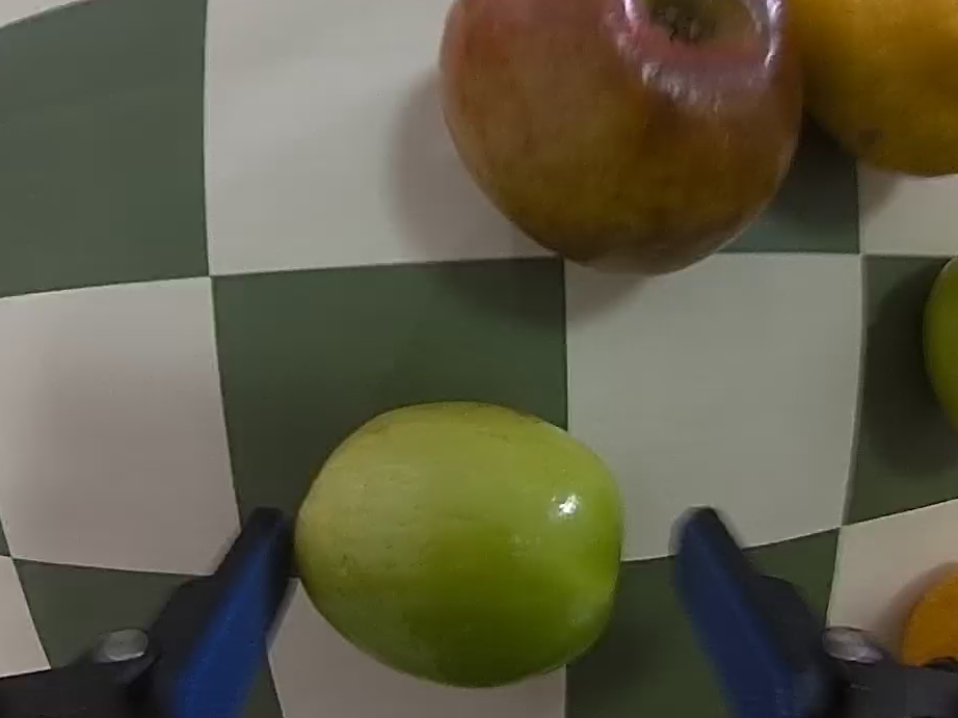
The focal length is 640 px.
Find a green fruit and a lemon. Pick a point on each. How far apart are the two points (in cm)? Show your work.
Green fruit: pixel (455, 532), depth ≈ 9.3 cm
Lemon: pixel (911, 17), depth ≈ 7.5 cm
Gap in the image plane ≈ 10.8 cm
Depth gap = 9.3 - 7.5 = 1.8 cm
Distance = √(gap in the image plane² + depth gap²) = √(10.8² + 1.8²) = 10.9 cm
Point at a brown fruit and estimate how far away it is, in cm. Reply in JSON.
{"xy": [617, 63], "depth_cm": 7.3}
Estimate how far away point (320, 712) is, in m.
0.148
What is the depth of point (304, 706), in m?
0.147
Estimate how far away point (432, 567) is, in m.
0.092
